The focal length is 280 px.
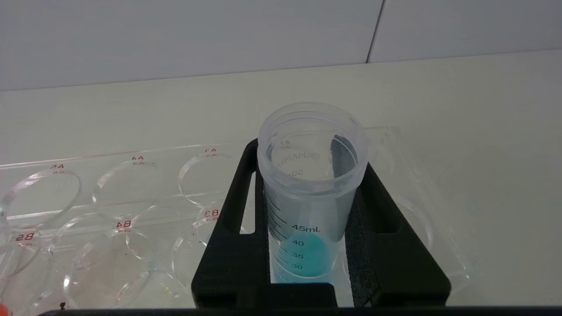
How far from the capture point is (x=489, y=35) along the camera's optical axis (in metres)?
0.324

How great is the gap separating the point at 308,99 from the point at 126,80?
19.7cm

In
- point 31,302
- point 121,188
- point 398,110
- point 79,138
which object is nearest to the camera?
point 31,302

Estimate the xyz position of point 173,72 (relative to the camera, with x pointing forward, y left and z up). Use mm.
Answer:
(305, 113, 90)

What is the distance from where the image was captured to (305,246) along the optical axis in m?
0.103

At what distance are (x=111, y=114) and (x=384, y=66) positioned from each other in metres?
0.305

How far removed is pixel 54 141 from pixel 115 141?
0.056m

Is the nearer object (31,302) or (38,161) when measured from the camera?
(31,302)

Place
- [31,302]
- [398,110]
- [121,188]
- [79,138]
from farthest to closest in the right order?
[398,110] → [79,138] → [121,188] → [31,302]

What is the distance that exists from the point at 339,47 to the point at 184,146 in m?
0.195

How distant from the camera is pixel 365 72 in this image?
33.0 centimetres

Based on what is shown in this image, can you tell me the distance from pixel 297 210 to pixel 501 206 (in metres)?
0.217

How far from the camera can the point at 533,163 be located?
25.0cm

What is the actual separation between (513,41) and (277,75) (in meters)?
0.285

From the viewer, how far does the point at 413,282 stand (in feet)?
0.210

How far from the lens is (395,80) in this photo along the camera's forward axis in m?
0.324

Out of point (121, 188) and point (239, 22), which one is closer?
point (121, 188)

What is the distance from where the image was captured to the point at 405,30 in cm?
30.3

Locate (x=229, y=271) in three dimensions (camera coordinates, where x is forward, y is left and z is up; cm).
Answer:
(6.8, 1.2, -2.8)

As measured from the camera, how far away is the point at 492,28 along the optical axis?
31.6cm

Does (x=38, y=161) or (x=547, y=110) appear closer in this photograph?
(x=38, y=161)

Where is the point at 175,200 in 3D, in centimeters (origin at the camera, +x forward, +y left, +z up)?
(21.7, 7.9, -3.4)

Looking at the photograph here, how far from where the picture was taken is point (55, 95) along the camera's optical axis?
0.296 m
